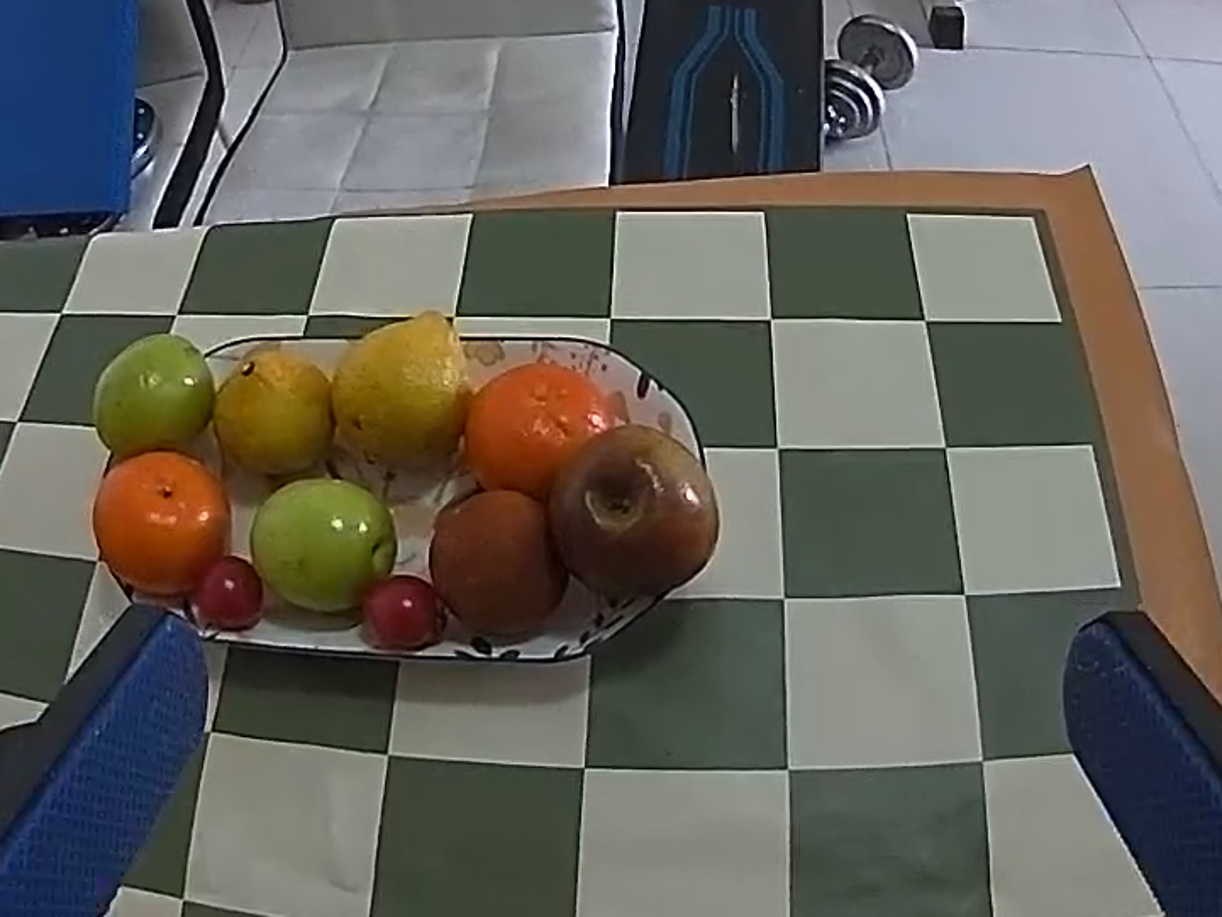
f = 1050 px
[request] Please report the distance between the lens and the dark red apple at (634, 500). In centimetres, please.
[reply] 36.8 cm
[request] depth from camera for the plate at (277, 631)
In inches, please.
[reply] 15.6 in
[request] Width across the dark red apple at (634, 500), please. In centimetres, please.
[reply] 6.1 cm
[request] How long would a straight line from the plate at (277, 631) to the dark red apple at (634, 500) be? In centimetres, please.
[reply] 16.1 cm
